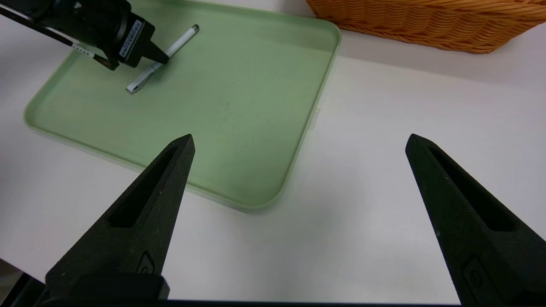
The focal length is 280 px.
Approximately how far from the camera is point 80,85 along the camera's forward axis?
15.60 inches

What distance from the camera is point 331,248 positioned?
0.262 meters

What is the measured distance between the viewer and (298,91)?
34.1 centimetres

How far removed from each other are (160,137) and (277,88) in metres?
0.157

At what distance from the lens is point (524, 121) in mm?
288

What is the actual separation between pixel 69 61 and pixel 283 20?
0.329 metres

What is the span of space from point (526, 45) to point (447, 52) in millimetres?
87

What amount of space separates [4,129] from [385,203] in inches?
19.99

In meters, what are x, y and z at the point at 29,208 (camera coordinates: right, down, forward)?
(-0.293, 0.064, 0.327)

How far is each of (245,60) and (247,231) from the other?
22.5cm

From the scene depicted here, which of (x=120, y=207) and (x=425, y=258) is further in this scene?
(x=425, y=258)

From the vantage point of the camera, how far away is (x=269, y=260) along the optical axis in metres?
0.266

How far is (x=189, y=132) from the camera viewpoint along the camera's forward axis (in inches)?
13.29

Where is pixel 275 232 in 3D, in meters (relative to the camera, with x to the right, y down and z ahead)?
(0.000, 0.077, 0.276)

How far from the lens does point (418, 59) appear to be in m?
0.340

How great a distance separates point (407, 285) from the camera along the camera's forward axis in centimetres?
24.1

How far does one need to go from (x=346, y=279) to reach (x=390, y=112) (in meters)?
0.186

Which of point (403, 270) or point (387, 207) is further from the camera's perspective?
point (387, 207)

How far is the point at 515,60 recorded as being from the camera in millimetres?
320

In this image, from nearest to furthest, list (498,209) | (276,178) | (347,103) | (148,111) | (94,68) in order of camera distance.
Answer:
(498,209) < (276,178) < (347,103) < (148,111) < (94,68)

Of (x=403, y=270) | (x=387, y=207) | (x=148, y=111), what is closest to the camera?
(x=403, y=270)

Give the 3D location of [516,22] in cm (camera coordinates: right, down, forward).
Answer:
(22.9, -12.6, 26.0)

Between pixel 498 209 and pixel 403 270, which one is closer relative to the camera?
pixel 498 209
